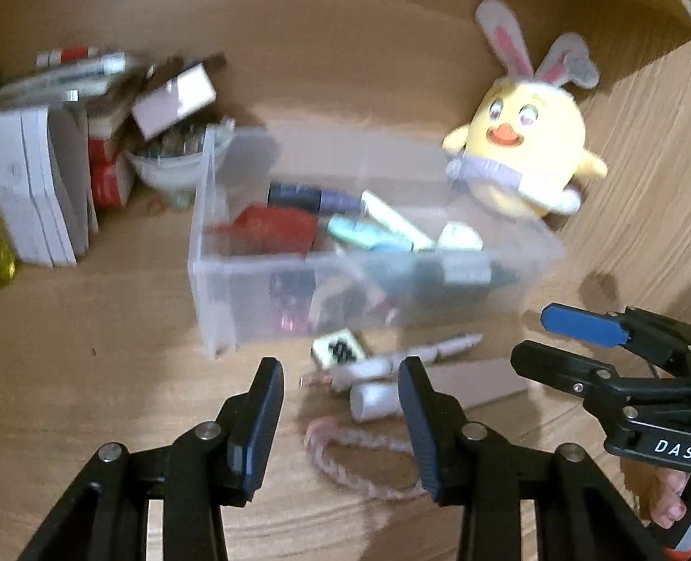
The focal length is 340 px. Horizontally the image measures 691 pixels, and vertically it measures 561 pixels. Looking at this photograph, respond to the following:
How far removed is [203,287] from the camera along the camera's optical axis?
147 millimetres

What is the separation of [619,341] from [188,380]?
0.260 m

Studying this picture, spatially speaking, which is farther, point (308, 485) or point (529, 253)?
point (529, 253)

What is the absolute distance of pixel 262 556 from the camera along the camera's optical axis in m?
0.120

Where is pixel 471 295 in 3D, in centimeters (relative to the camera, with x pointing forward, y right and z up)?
(23.2, 9.1, -1.1)

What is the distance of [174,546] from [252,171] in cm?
28.1

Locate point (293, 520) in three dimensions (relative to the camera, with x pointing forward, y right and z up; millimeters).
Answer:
(137, -26, -119)

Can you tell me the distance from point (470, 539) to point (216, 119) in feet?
1.176

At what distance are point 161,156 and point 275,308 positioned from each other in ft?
0.596

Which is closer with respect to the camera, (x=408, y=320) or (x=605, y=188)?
(x=408, y=320)

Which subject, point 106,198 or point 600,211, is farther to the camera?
point 600,211

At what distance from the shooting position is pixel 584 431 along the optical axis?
0.197 meters

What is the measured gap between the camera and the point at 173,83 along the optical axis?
225mm

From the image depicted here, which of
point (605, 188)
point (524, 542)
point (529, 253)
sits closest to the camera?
point (524, 542)

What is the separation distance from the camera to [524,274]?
0.233m

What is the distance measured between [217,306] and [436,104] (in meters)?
0.379

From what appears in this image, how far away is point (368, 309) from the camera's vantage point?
0.681 feet

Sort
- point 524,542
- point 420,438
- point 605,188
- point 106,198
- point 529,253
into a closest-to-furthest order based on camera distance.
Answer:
point 420,438
point 524,542
point 529,253
point 106,198
point 605,188

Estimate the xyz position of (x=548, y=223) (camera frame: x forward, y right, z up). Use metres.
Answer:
(0.417, 0.289, 0.082)

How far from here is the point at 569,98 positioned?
29.1 cm

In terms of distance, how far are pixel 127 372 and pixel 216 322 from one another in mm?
71

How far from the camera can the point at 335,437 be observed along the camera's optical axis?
175 millimetres

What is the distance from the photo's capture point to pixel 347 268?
0.170 m
